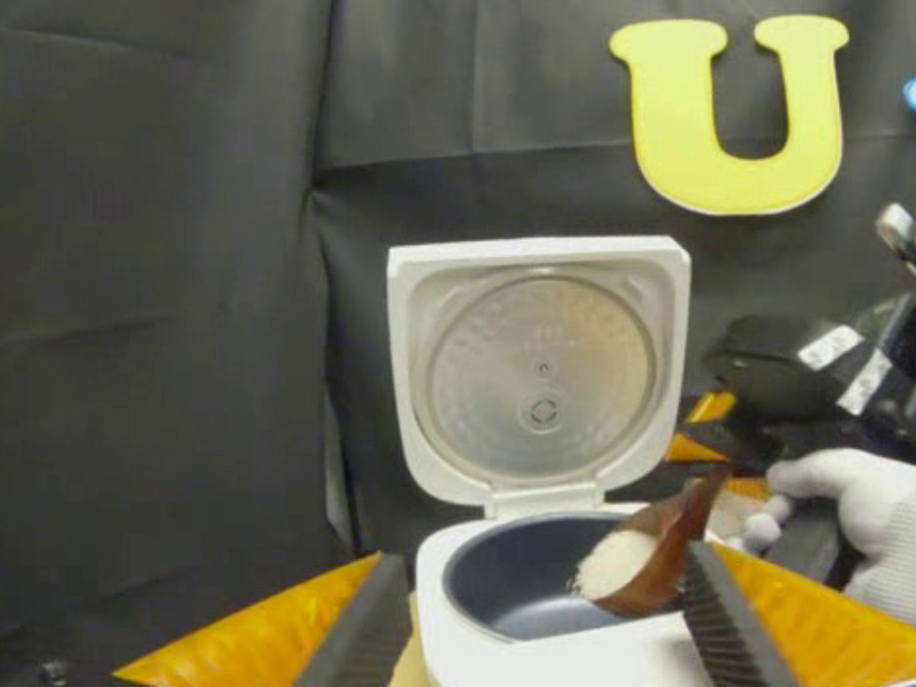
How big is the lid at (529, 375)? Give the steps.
Physical size ≈ 25.3 cm
Opposite edges: (393, 382), (682, 369)
Size in pixels = √((682 - 393)² + (382 - 369)²) = 289 px
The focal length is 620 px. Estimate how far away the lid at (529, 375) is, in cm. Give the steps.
Depth = focal length · physical size / size in pixels = 620 · 25.3 / 289 = 54.3 cm
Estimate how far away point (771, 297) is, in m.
0.846
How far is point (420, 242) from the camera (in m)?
0.966
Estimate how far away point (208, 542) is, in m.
0.740
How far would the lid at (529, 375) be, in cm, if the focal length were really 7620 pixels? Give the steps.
Depth = focal length · physical size / size in pixels = 7620 · 25.3 / 289 = 667.1 cm
